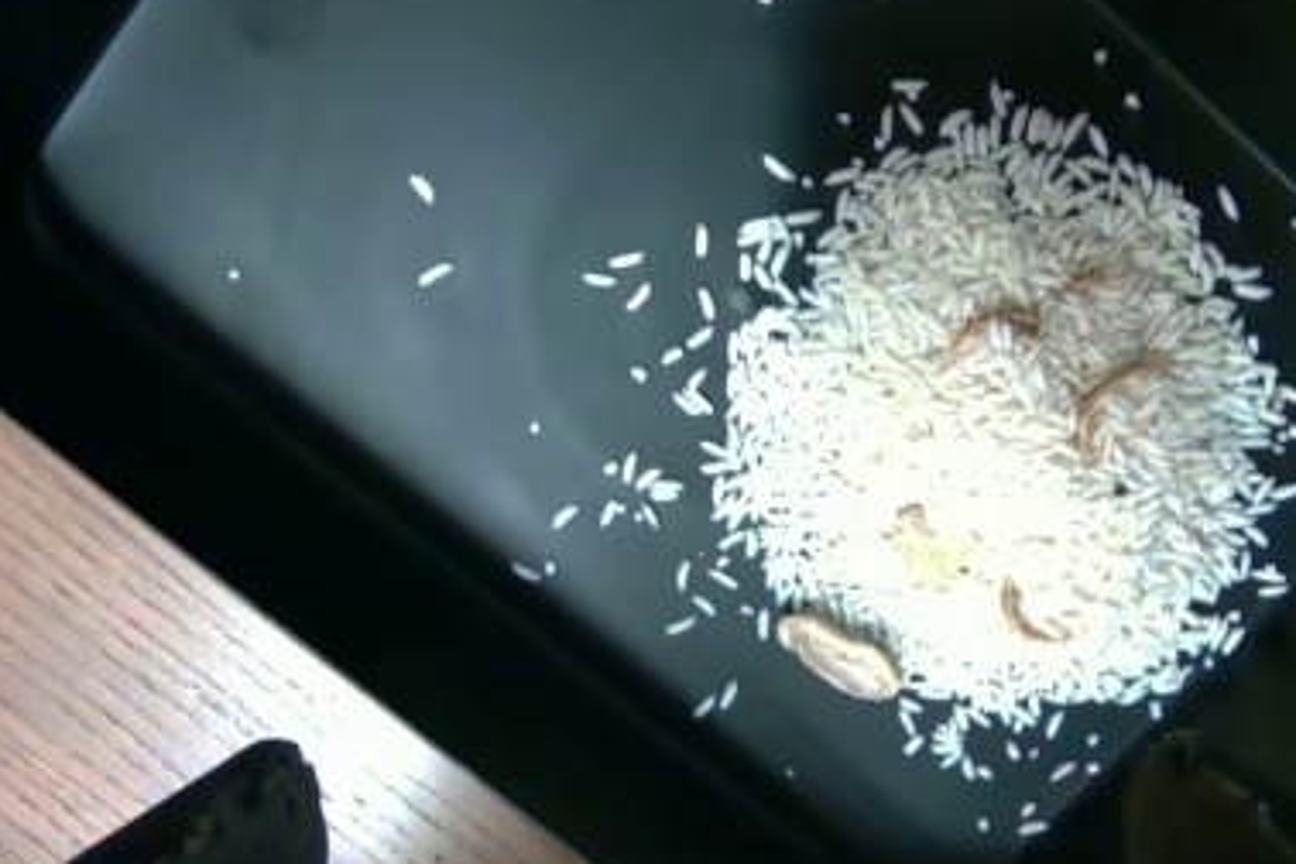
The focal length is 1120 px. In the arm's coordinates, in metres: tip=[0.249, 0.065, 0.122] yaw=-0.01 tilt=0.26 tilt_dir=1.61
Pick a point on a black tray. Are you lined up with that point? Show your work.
Black tray: pixel (454, 8)
Spot straight below the gripper: (721, 448)
Error right in the image ≈ -0.051 m
Error up in the image ≈ 0.083 m
Image right, in the arm's axes = (cos(yaw), sin(yaw)) = (cos(-0.01), sin(-0.01)) = (1.000, -0.010)
Image up, in the arm's axes = (-sin(yaw), cos(yaw)) = (0.010, 1.000)
Move = error right × image right + error up × image up = -0.051 × (1.000, -0.010) + 0.083 × (0.010, 1.000) = (-0.050, 0.084) m
Target = tip + move = (0.249, 0.065) + (-0.050, 0.084) = (0.199, 0.149) m
Distance to move = √((-0.050)² + 0.084²) = 0.098 m
Lined up (within 0.02 m)? 0.098 ≥ 0.02, so no
